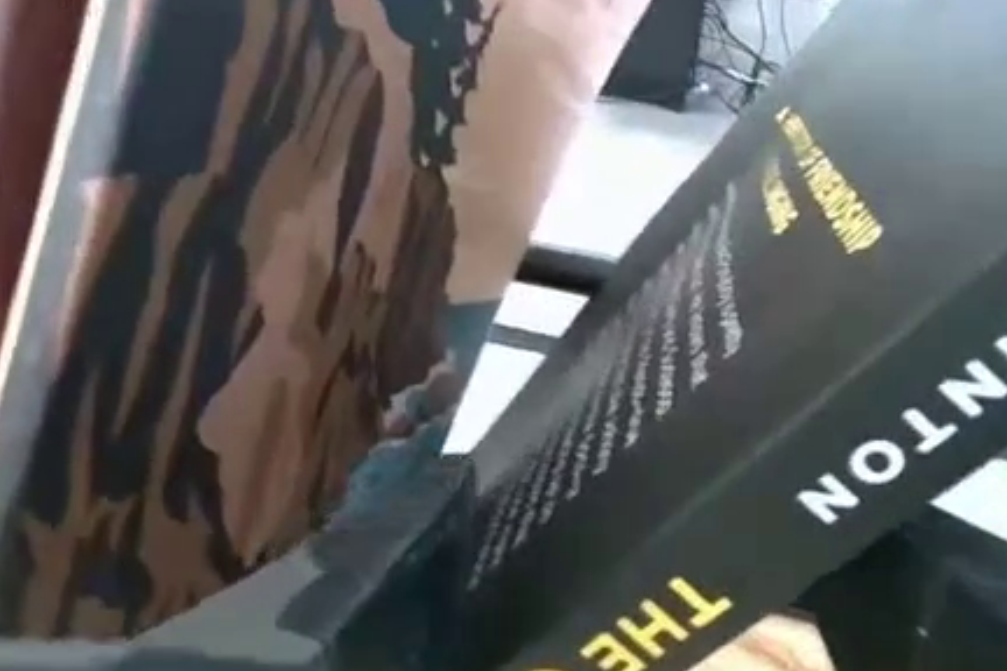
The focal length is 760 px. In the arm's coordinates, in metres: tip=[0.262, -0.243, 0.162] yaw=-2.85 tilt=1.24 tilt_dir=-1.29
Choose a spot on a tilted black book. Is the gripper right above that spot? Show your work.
Tilted black book: at (807, 429)
Going straight down, the gripper lands at: (644, 487)
Gap right in the picture ≈ 0.011 m
Gap up in the picture ≈ -0.024 m, ignoring height (the point only appears above the landing spot because of the viewpoint)
Picture right, in the arm's axes = (cos(yaw), sin(yaw)) = (cos(-2.85), sin(-2.85)) = (-0.958, -0.287)
Picture up, in the arm's axes = (-sin(yaw), cos(yaw)) = (0.287, -0.958)
Move = gap right × picture right + gap up × picture up = 0.011 × (-0.958, -0.287) + (-0.024) × (0.287, -0.958) = (-0.017, 0.020) m
New position = tip + move = (0.262, -0.243) + (-0.017, 0.020) = (0.245, -0.223) m
Length of the move = √((-0.017)² + 0.020²) = 0.026 m
Lined up (within 0.02 m)? 0.026 ≥ 0.02, so no
